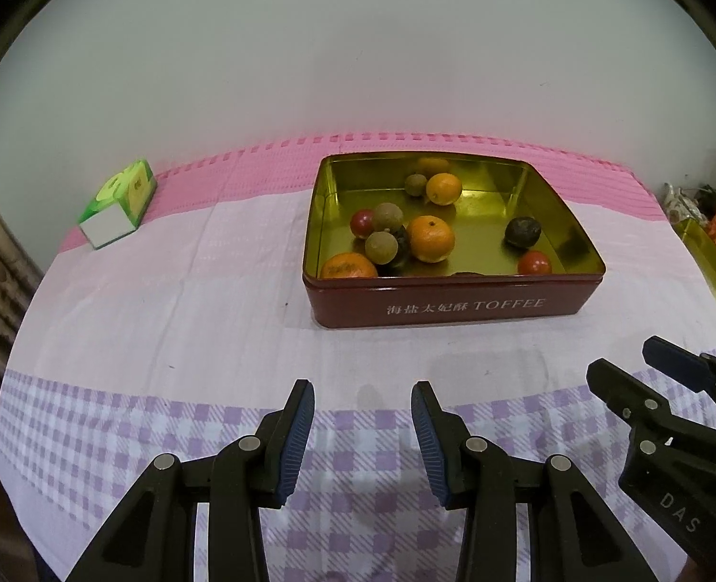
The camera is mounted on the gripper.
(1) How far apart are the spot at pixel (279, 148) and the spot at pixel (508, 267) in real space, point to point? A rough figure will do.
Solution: 37 centimetres
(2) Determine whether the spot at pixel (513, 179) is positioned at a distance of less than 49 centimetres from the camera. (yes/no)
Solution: Yes
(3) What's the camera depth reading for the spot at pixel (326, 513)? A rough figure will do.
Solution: 13 centimetres
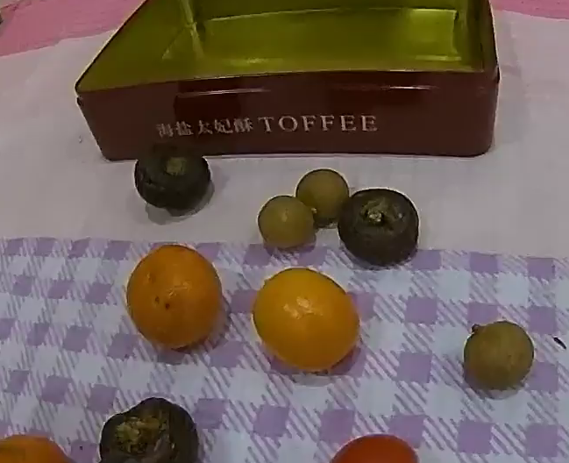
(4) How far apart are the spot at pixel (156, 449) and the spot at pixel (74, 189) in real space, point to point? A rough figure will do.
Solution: 19 centimetres
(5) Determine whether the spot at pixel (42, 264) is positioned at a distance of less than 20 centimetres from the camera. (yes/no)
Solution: No
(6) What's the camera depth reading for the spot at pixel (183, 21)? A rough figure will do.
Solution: 42 centimetres
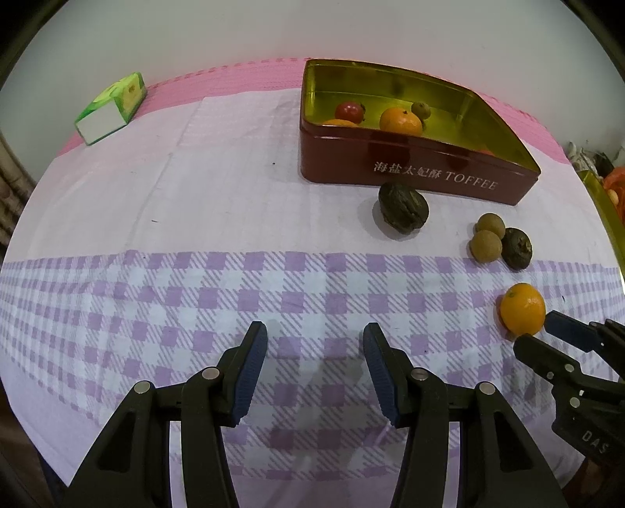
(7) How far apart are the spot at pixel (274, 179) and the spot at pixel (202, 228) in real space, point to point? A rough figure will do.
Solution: 7 centimetres
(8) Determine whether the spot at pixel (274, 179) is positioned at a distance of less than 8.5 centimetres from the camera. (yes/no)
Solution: No
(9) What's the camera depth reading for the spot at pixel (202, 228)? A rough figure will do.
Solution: 16 centimetres
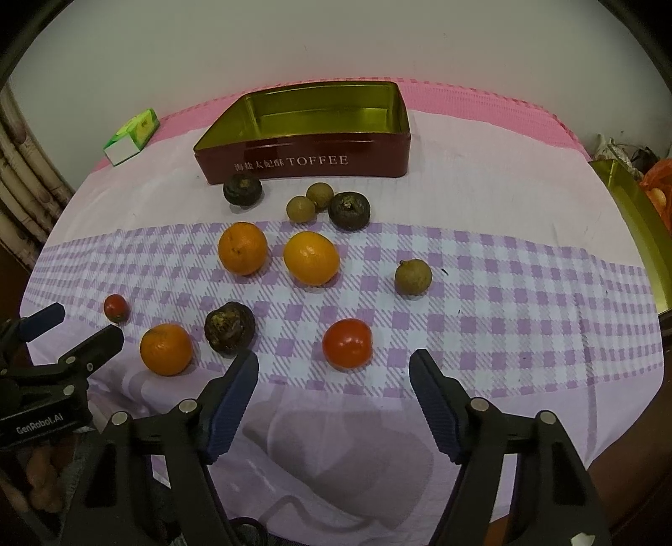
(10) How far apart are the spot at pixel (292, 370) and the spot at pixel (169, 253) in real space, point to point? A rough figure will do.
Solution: 18 centimetres
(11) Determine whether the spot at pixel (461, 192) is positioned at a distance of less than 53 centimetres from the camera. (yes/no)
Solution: Yes
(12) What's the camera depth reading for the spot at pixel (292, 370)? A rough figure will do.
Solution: 17 centimetres
